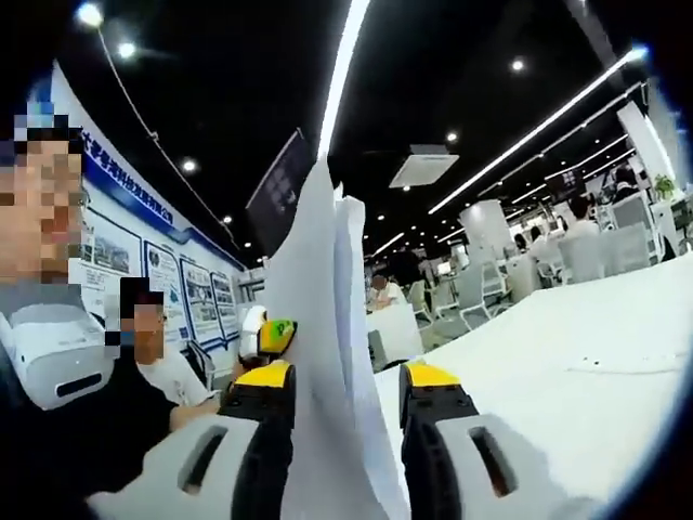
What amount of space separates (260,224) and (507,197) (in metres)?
6.684

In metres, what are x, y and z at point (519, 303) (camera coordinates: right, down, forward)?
(0.734, 0.174, 0.759)

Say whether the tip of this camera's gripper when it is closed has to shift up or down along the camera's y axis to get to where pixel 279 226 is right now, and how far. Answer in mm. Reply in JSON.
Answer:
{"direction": "up", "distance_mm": 215}

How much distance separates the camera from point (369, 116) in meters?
2.382

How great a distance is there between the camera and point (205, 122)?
1.772 m

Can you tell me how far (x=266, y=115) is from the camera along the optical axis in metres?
2.008

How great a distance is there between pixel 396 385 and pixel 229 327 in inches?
146.76

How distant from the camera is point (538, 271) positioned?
8.380 feet

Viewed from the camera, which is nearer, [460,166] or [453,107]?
[453,107]

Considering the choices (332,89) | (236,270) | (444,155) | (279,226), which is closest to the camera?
(279,226)

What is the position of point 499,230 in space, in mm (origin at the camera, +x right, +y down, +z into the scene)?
(4048, -871, 5035)

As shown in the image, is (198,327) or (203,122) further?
(198,327)

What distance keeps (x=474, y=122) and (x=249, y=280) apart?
5.426 meters

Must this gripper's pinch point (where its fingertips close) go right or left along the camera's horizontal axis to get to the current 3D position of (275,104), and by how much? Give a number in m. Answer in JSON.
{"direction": "left", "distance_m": 0.765}

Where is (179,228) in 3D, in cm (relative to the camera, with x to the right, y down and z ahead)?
(-225.0, -47.0, 243.7)

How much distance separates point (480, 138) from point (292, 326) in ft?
13.643

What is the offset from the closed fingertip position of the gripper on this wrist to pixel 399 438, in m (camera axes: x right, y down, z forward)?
(0.071, 0.223, 0.149)

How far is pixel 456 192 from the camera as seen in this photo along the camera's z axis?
458.6 cm

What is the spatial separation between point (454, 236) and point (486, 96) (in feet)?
12.169

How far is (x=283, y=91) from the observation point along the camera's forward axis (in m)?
1.756

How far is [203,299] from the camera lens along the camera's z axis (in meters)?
2.761

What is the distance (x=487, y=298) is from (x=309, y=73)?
3646 mm

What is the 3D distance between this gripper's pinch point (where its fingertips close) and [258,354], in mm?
142

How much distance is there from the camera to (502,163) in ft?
12.165

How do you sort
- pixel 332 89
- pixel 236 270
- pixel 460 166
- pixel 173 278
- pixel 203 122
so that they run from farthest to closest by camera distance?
pixel 236 270 > pixel 460 166 > pixel 173 278 > pixel 203 122 > pixel 332 89

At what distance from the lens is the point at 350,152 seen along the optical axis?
3.020 m

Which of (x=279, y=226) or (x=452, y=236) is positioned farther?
(x=452, y=236)
